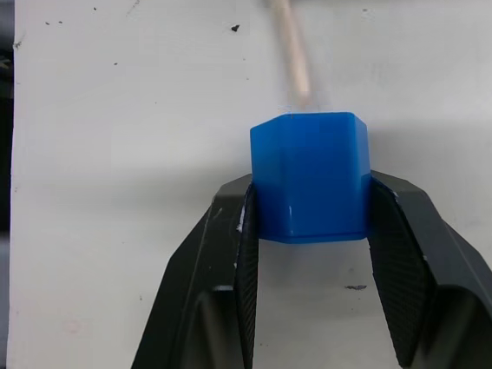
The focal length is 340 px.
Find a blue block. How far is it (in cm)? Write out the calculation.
Position in the image: (309, 158)
Endpoints: (308, 113), (315, 241)
Apparent size = sqrt((315 - 308)**2 + (241 - 113)**2) = 128 px
Physical size ~ 3.0 cm
Depth = focal length * physical size / apparent size = 340 * 3.0 / 128 = 8.0 cm
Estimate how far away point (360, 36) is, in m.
0.11
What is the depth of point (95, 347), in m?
0.09
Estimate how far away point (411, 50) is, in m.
0.10
